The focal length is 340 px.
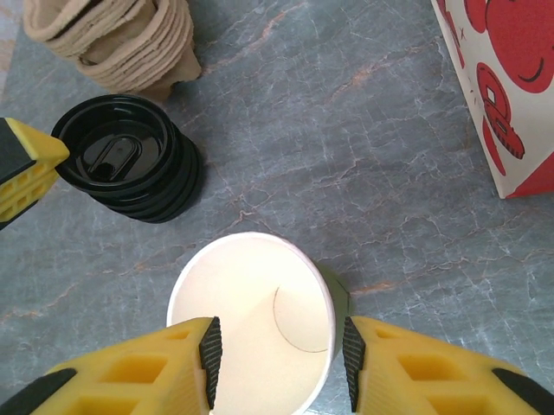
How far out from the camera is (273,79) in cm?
31.3

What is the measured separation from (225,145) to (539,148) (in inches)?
9.52

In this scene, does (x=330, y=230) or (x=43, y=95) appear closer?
(x=330, y=230)

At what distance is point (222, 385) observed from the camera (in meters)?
0.169

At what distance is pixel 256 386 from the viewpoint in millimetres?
177

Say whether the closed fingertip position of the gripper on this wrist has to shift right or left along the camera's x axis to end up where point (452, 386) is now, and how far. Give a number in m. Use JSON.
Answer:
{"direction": "right", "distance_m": 0.029}

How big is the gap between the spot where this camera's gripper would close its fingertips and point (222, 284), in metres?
0.108

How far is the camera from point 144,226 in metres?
0.340

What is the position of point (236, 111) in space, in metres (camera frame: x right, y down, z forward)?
(-0.042, -0.089, 0.323)

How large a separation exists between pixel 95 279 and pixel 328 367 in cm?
30.2

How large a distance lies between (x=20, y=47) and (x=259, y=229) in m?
0.517

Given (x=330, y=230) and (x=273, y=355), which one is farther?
(x=330, y=230)

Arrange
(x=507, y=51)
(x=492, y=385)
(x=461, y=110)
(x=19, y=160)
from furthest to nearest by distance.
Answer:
(x=461, y=110) → (x=19, y=160) → (x=507, y=51) → (x=492, y=385)

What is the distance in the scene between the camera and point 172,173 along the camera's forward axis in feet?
0.892

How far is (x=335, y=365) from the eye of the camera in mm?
241

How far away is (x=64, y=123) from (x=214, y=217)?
0.139 metres

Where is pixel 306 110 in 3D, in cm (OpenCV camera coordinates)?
(2.3, -8.2, 29.2)

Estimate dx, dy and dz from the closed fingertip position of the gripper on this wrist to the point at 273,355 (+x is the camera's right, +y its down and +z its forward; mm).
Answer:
(-5, 63, 126)

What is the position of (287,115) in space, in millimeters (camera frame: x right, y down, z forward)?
(6, -79, 299)

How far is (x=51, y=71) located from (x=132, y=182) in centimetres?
35.0

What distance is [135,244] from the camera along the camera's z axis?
0.341 metres

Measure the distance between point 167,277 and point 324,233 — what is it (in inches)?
6.16

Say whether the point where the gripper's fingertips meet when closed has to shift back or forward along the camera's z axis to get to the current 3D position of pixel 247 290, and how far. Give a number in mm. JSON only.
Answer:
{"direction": "forward", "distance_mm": 129}

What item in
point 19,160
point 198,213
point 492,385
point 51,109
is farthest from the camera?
point 51,109

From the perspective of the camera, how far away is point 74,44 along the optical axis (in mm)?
255

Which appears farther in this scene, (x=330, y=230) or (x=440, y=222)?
(x=330, y=230)

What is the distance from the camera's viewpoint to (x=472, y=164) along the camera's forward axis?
0.759ft
